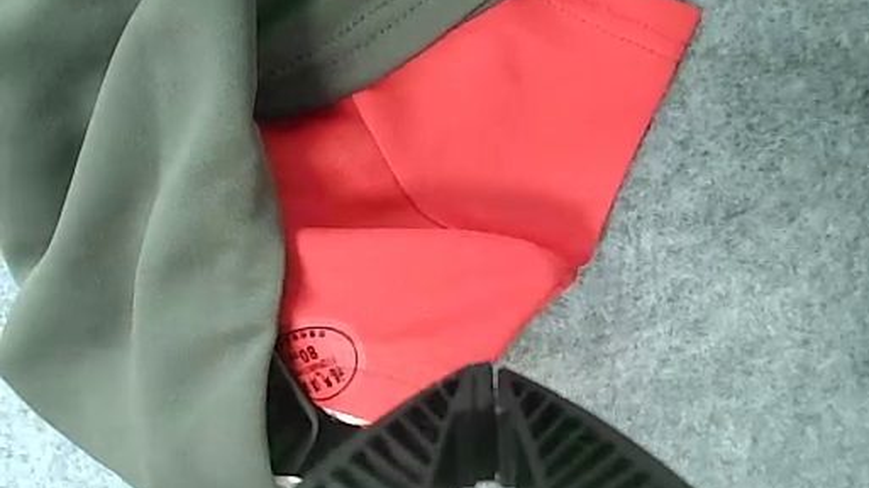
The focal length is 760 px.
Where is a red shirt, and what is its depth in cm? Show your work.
Pixel: (493, 170)
Opposite edges: (285, 298), (675, 69)
Span in the image = sqrt((675 - 285)^2 + (298 - 69)^2) = 452 px
Real span ≈ 13.4 cm
Depth = focal length * real span / span in the image = 760 * 13.4 / 452 = 22.5 cm
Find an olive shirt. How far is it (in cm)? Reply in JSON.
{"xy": [154, 100], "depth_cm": 20.1}
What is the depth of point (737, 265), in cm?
24.5
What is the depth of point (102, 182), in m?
0.21
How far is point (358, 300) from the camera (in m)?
0.20
